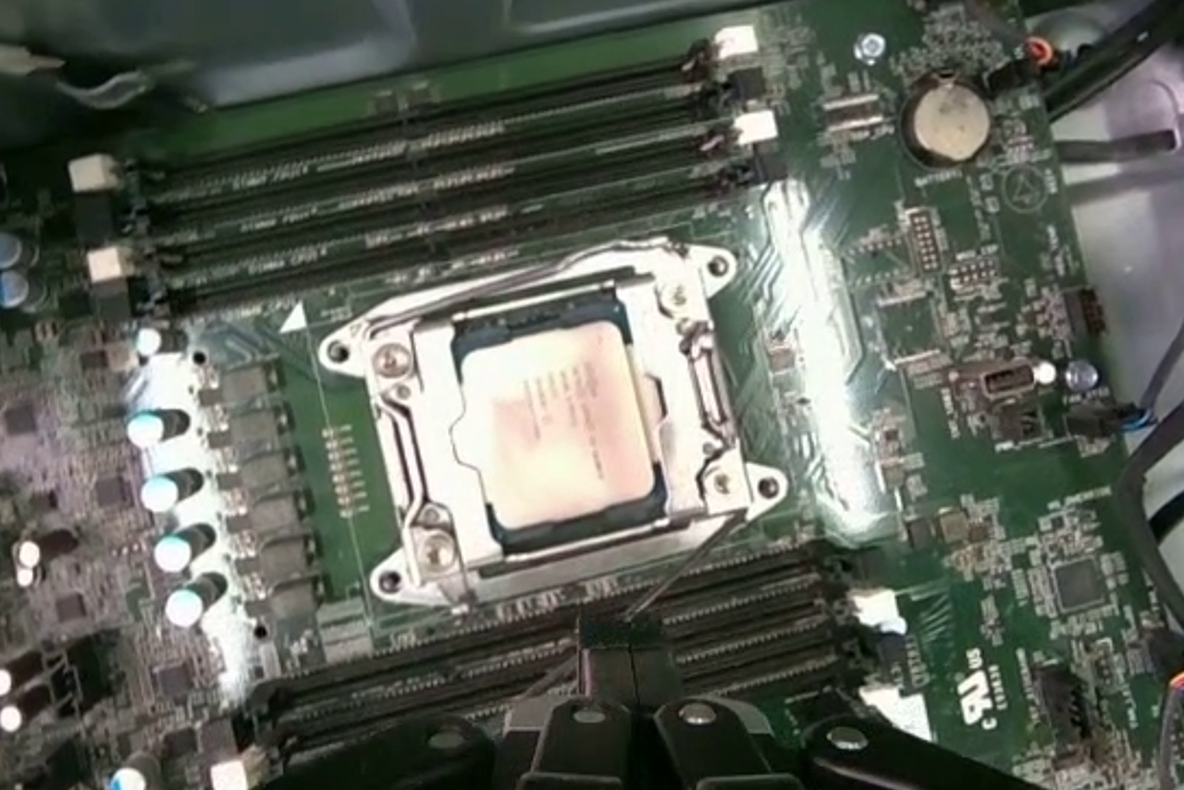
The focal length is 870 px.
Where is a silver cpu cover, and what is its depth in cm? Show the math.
Location: (558, 434)
Opposite edges: (385, 462), (723, 383)
Span in the image = √((723 − 385)² + (462 − 383)²) = 347 px
Actual span ≈ 8.2 cm
Distance from the camera = focal length × actual span / span in the image = 870 × 8.2 / 347 = 20.6 cm
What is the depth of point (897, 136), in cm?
22.1
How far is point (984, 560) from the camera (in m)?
0.218
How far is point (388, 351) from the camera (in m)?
0.201
